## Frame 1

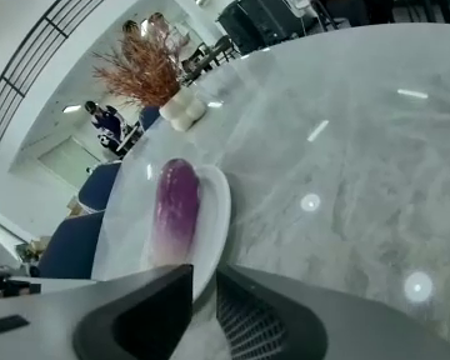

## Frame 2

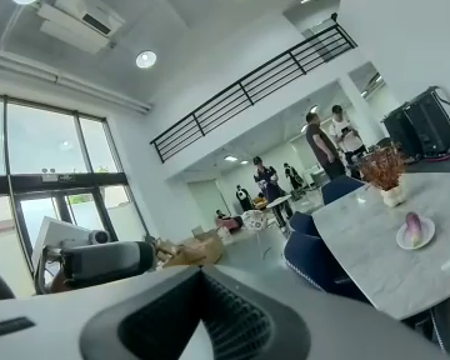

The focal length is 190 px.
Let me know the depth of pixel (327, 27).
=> 12.5 ft.
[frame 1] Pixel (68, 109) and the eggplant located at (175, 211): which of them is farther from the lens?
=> Pixel (68, 109).
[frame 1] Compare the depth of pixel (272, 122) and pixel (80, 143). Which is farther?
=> Pixel (80, 143).
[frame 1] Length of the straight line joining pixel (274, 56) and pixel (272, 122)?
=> 0.9 ft.
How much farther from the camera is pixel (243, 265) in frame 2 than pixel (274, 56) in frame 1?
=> 9.0 ft.
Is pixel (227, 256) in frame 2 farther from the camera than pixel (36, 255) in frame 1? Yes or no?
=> Yes.
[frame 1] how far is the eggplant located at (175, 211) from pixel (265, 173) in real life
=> 0.3 ft.
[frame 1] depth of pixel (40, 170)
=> 12.0 ft.
